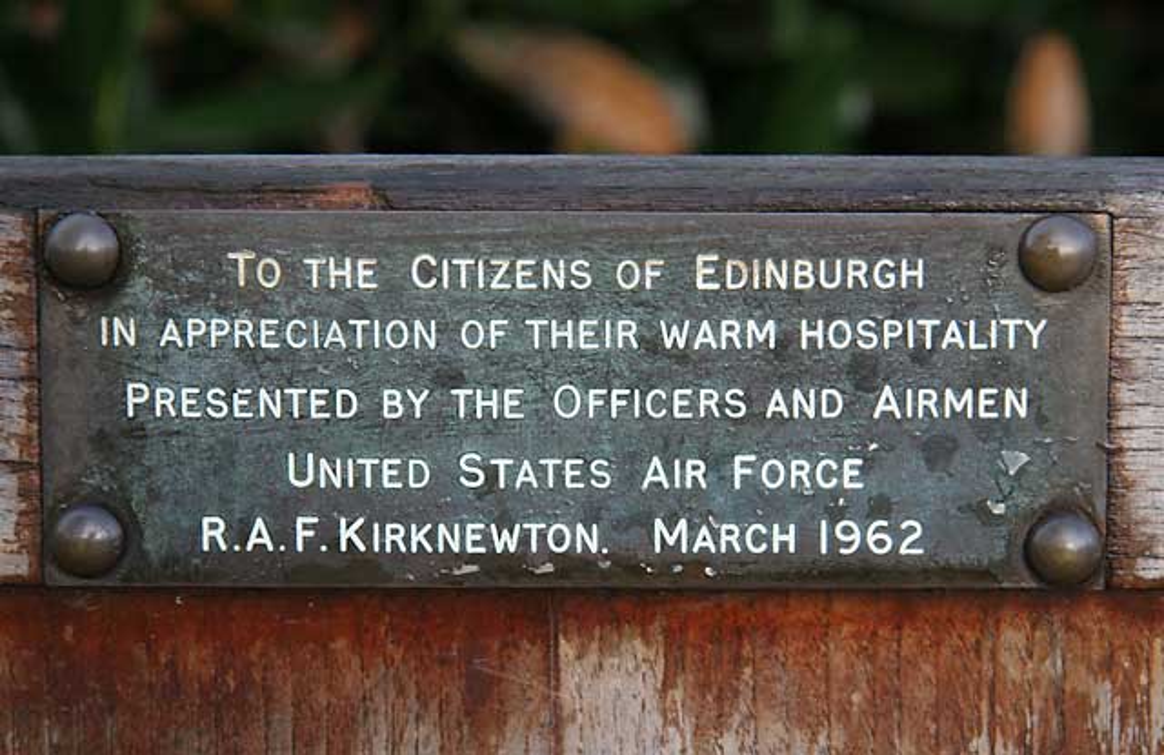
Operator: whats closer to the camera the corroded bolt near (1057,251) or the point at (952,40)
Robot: The corroded bolt near (1057,251)
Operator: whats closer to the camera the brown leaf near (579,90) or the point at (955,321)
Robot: The point at (955,321)
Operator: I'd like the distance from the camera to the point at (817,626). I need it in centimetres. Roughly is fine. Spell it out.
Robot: Forty-six centimetres
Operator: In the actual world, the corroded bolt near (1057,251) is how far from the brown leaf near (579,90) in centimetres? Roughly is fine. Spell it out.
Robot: Twenty-three centimetres
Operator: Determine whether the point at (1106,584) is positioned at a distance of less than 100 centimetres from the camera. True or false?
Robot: True
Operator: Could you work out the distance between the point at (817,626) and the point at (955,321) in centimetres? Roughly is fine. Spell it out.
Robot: Seven centimetres
